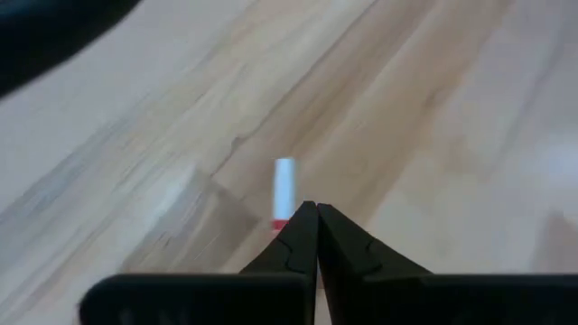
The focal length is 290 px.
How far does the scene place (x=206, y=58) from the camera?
0.16 m

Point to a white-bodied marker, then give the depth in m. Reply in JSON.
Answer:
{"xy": [284, 188], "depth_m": 0.147}

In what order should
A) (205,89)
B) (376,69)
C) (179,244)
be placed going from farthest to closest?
(376,69) > (205,89) > (179,244)

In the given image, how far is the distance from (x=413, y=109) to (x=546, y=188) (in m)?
0.10

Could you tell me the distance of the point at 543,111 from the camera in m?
0.20

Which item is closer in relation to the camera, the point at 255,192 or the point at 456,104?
the point at 255,192

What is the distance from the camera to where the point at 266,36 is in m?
0.17

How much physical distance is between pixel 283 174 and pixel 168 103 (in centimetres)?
6.9

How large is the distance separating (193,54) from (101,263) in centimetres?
11.2

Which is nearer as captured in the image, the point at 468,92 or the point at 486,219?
the point at 486,219

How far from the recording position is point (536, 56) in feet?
0.68

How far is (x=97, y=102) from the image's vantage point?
5.62 inches

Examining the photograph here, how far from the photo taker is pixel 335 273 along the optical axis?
0.08 m

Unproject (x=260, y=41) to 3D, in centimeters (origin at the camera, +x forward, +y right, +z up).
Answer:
(16.9, -1.8, 7.2)

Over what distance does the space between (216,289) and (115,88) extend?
0.482 feet

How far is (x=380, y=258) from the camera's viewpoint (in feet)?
0.21

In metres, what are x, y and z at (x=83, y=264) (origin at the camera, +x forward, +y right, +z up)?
(0.123, -0.088, -0.042)

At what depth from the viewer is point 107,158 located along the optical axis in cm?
13.6
